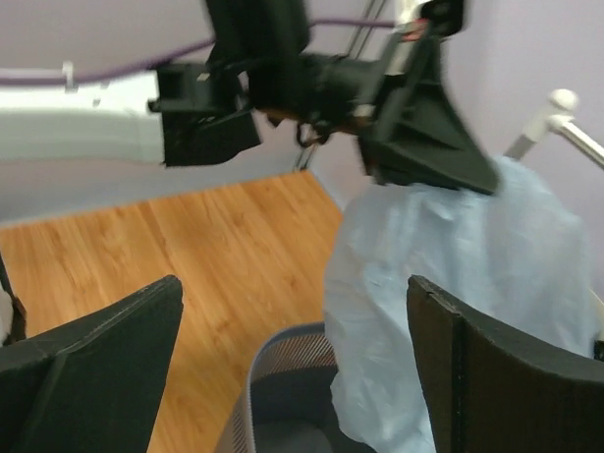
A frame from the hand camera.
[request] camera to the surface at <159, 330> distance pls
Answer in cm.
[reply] Roughly 12.8 cm.
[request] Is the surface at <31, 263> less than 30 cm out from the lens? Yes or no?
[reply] No.
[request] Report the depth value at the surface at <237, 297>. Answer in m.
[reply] That's 0.813 m.
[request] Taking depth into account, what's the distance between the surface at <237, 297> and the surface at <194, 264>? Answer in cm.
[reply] Looks like 10.5 cm.
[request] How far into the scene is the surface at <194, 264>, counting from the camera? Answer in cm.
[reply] Its depth is about 82.7 cm.
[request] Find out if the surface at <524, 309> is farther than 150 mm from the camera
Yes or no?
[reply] Yes.
